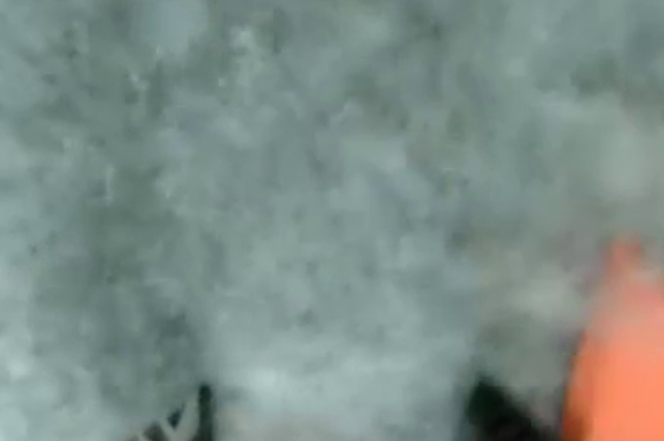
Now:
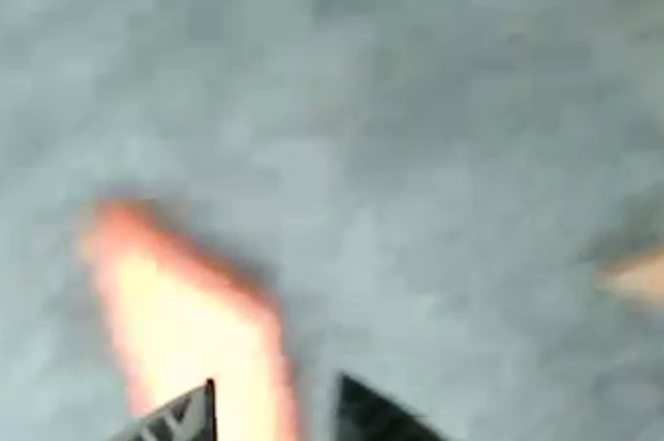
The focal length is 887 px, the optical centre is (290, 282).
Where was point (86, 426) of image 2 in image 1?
out of view
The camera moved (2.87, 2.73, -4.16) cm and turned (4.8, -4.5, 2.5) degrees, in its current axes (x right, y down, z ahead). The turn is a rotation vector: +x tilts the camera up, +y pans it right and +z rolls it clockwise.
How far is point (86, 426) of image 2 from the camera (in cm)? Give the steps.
In image 1: out of view, so can't triangulate
Depth by eye ≈ 16.3 cm
